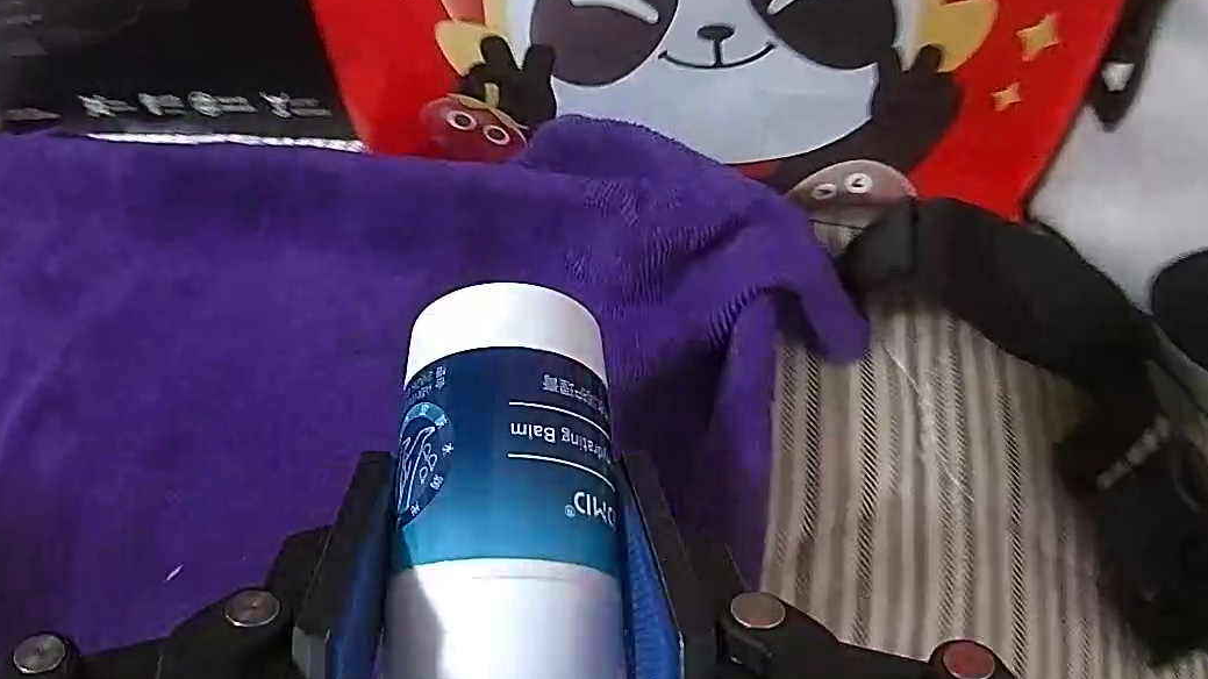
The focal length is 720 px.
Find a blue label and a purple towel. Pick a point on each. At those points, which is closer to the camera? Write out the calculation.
Blue label: pixel (506, 448), depth: about 9.5 cm
Purple towel: pixel (99, 370), depth: about 20.5 cm
Compare the depths: 9.5 < 20.5
Closer to the camera: blue label
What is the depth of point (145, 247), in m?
0.228
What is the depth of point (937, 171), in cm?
18.3
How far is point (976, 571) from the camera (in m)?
0.145
